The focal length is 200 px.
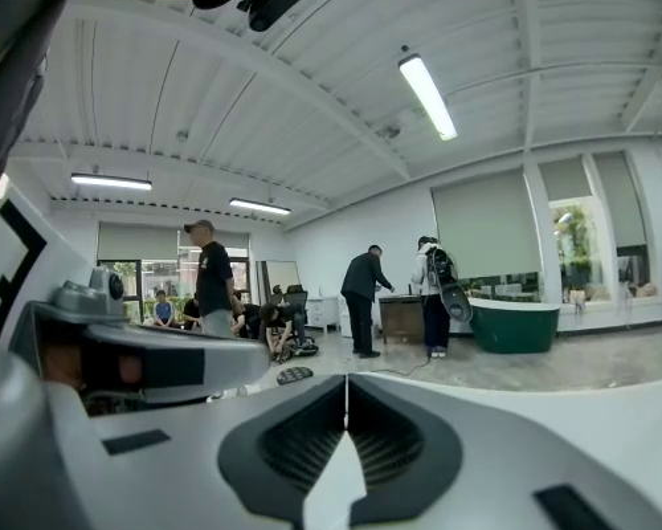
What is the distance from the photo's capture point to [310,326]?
4.531 m

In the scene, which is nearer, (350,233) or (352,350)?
(352,350)

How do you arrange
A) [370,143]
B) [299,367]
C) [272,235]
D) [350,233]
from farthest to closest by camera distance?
[272,235]
[350,233]
[370,143]
[299,367]

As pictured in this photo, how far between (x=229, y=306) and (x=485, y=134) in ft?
12.616

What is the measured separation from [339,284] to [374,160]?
2.661 m

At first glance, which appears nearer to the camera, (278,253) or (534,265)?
(534,265)

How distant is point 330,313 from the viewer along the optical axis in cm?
426.1

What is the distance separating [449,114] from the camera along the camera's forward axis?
151.8 centimetres

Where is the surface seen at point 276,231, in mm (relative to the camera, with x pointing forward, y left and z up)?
(5335, 1487, 913)

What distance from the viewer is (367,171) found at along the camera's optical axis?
326.8cm

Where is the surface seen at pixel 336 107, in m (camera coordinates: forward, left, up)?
(1.763, -0.034, 1.602)

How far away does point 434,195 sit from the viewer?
315.5 centimetres

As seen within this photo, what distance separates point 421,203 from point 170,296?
219.16 inches

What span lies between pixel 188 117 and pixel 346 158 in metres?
2.139

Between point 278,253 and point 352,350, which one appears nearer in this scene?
point 352,350

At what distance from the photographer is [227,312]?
1.739 m

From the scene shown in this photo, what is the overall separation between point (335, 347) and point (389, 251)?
2.020 meters

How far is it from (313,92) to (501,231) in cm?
312.1

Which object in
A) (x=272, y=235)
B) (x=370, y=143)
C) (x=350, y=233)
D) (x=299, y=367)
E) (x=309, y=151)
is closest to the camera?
(x=299, y=367)

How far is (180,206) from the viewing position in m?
3.694

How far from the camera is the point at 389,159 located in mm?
2583

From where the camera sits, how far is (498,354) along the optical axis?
184.0cm

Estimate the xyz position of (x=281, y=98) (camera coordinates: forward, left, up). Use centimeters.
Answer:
(171.1, 53.2, 169.0)
